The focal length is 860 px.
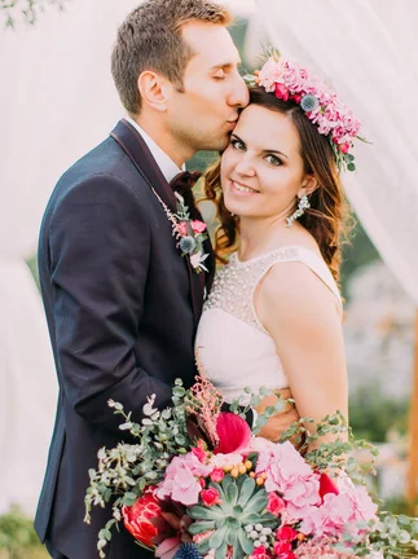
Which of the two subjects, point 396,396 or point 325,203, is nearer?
point 325,203

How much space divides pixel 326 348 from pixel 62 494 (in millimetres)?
716

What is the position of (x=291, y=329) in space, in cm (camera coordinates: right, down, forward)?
(19, 12, 199)

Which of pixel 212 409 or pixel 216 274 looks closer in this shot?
pixel 212 409

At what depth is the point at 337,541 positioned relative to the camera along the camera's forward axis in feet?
5.61

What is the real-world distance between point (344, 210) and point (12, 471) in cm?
223

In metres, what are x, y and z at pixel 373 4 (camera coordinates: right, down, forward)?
(0.54, -0.90, 2.86)

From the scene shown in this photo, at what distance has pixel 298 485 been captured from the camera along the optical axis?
1705mm

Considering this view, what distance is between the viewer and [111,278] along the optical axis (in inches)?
72.9

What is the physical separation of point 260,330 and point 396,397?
315 centimetres

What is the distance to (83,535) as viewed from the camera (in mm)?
1985

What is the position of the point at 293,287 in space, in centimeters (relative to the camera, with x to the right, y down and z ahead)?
(20, 2, 201)

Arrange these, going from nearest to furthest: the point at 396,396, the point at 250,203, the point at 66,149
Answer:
1. the point at 250,203
2. the point at 66,149
3. the point at 396,396

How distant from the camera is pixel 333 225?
2273 mm

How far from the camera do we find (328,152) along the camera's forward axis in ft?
7.05

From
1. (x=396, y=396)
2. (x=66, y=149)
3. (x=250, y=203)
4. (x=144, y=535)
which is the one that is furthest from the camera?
(x=396, y=396)

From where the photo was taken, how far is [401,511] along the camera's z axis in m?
4.30

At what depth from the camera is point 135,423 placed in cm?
181

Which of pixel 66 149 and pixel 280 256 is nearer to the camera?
pixel 280 256

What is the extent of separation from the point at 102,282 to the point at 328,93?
0.74 meters

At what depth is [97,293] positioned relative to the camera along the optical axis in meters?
1.85

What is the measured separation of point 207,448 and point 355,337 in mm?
3253

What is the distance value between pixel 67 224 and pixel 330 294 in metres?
0.63
